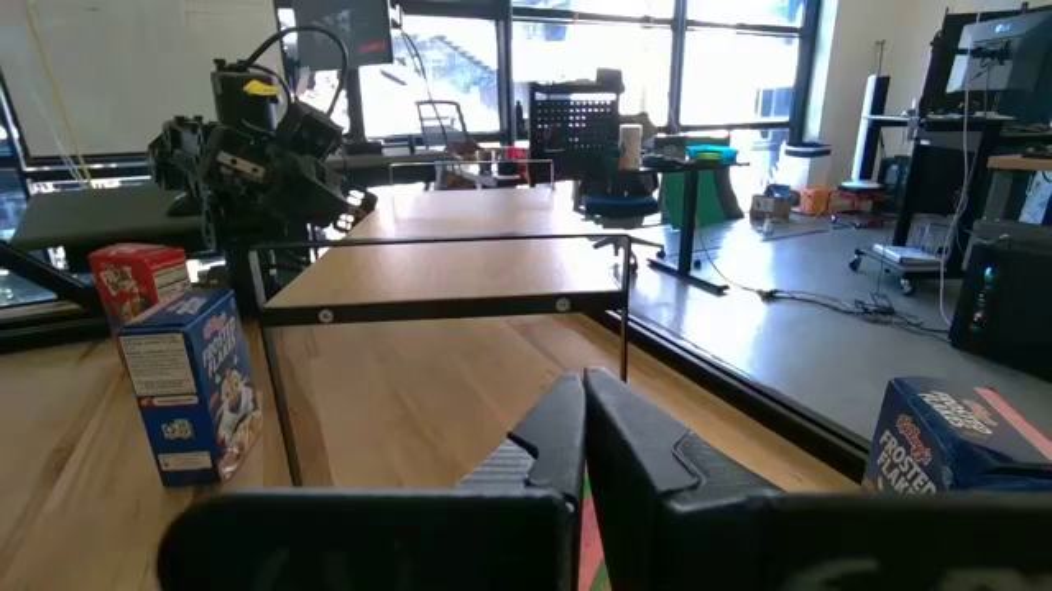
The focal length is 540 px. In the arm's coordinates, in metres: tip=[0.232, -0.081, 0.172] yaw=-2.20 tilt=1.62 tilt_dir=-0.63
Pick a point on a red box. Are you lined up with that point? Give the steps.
Red box: pixel (137, 270)
Going straight down, the gripper lands: below the picture
Offset right in the picture ≈ -0.319 m
Offset up in the picture ≈ 0.297 m
Picture right, in the arm's axes = (cos(yaw), sin(yaw)) = (cos(-2.20), sin(-2.20)) = (-0.589, -0.808)
Picture up, in the arm's axes = (-sin(yaw), cos(yaw)) = (0.808, -0.589)
Move = offset right × picture right + offset up × picture up = -0.319 × (-0.589, -0.808) + 0.297 × (0.808, -0.589) = (0.428, 0.083) m
Goal = tip + move = (0.232, -0.081) + (0.428, 0.083) = (0.660, 0.002) m
Distance to move = √(0.428² + 0.083²) = 0.436 m
Lined up (within 0.02 m)? 0.436 ≥ 0.02, so no
